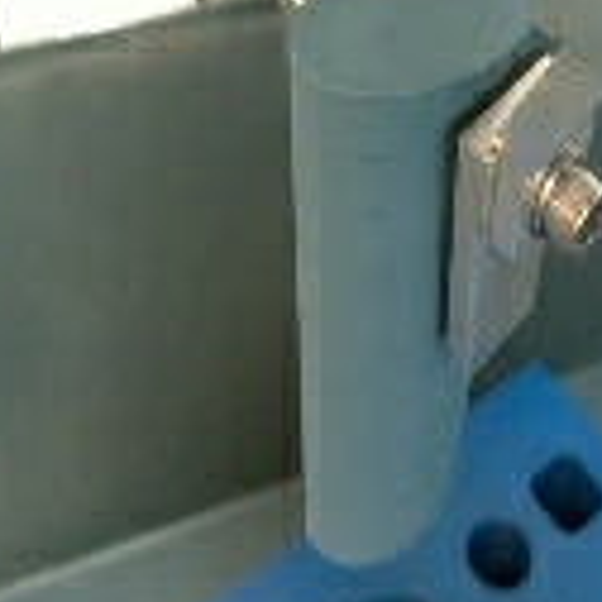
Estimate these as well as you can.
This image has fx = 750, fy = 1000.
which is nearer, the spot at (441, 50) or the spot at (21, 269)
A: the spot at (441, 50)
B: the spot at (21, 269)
A
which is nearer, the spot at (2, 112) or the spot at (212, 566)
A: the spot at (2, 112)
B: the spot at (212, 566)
A
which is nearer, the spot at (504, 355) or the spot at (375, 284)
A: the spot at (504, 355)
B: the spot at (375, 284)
B
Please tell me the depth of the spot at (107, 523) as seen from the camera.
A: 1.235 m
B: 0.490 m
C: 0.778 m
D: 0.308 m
D
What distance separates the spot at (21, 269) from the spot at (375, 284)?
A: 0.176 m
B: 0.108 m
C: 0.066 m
A
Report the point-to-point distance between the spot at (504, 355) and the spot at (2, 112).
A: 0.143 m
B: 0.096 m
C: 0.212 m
C
